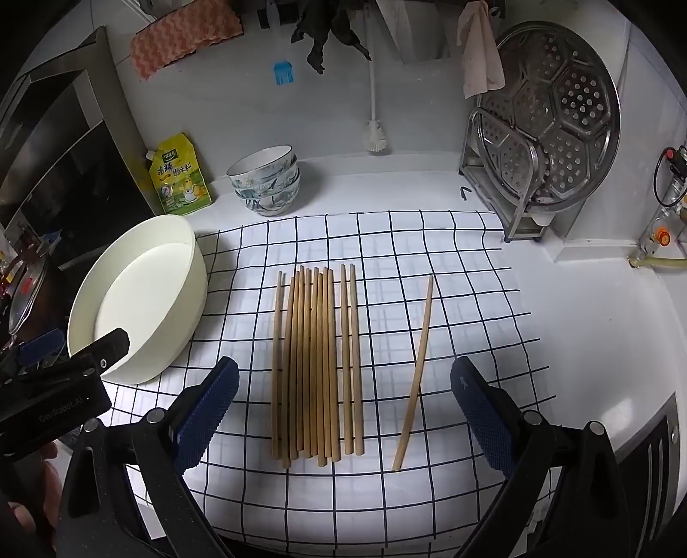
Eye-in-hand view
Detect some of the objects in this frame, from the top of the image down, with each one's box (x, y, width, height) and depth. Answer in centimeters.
1. white cleaning brush: [363, 4, 24, 148]; 43.7 cm
2. yellow seasoning pouch: [149, 133, 63, 82]; 45.1 cm
3. patterned ceramic bowl: [227, 146, 69, 44]; 34.7 cm
4. patterned ceramic bowl: [237, 164, 63, 53]; 40.0 cm
5. wooden chopstick: [350, 264, 15, 191]; 25.6 cm
6. wooden chopstick: [340, 264, 14, 191]; 25.6 cm
7. wooden chopstick: [328, 269, 13, 193]; 27.4 cm
8. wooden chopstick: [392, 276, 41, 195]; 24.6 cm
9. wooden chopstick: [279, 276, 16, 192]; 26.5 cm
10. blue plastic brush: [168, 357, 72, 119]; 7.1 cm
11. blue plastic brush: [450, 357, 70, 122]; 7.2 cm

